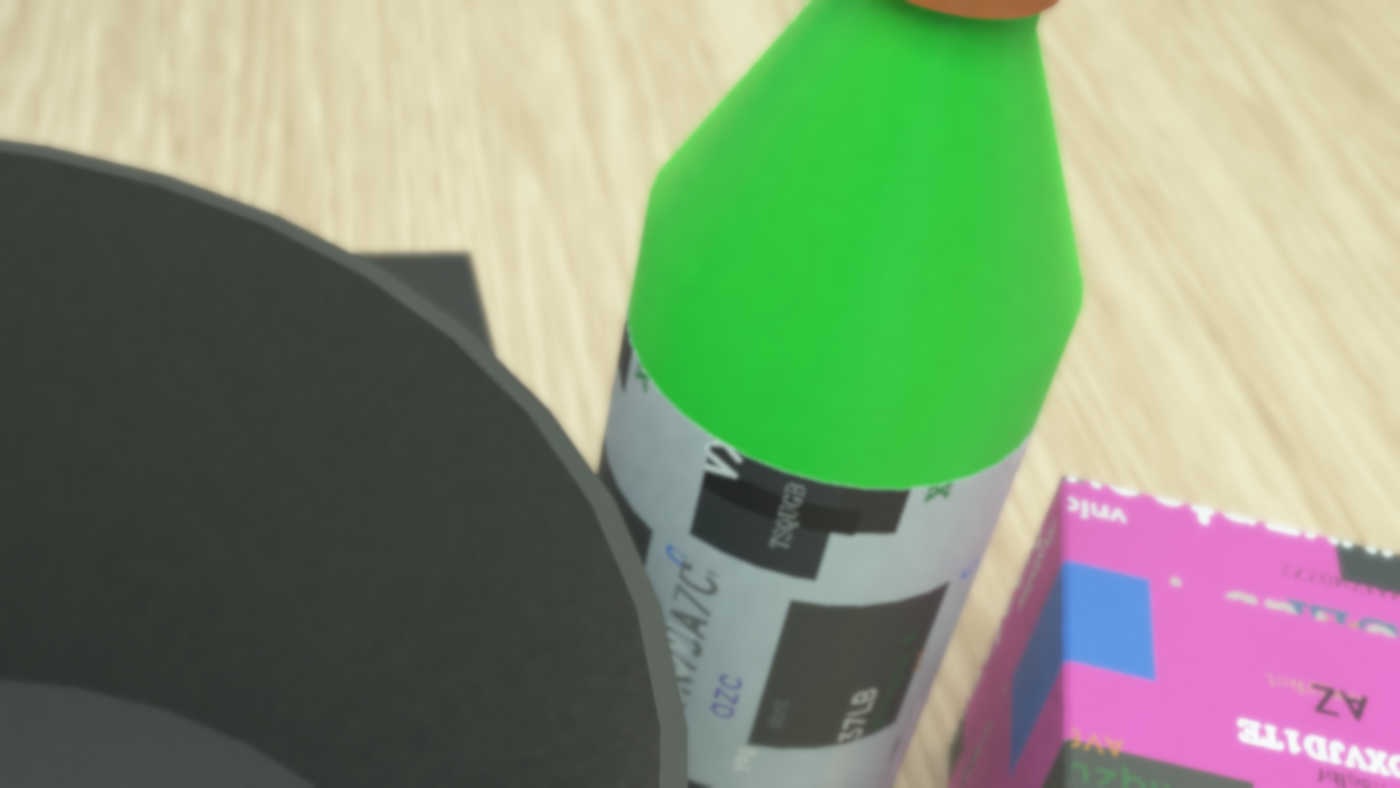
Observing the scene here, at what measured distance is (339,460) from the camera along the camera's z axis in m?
0.257

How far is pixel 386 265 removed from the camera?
425 millimetres

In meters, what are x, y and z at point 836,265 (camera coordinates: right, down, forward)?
(0.017, -0.016, 0.214)

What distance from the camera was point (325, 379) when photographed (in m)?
0.250

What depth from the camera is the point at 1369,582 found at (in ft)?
0.941

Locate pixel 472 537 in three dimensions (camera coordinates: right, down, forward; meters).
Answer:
(-0.031, 0.020, 0.241)

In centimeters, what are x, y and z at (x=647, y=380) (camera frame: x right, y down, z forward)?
(-0.7, -0.2, 23.9)

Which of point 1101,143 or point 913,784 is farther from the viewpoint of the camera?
point 1101,143

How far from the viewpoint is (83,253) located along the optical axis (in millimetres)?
252

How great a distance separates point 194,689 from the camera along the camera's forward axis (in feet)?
1.000

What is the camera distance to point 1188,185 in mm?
521

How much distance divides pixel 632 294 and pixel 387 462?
0.043 m

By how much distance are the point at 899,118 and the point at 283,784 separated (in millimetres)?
168

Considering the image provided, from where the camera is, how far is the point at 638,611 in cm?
19.8

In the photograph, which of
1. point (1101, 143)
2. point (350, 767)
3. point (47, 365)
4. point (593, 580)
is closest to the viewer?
point (593, 580)

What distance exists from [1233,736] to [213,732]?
6.79 inches

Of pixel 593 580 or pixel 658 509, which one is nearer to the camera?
pixel 593 580

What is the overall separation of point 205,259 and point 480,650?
6.8cm

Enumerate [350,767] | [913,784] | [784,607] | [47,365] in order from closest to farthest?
[784,607]
[47,365]
[350,767]
[913,784]

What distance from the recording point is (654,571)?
25.2 cm

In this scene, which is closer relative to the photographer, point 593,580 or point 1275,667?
point 593,580

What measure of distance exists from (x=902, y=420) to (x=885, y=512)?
0.054 feet

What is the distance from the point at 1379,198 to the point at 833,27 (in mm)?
375
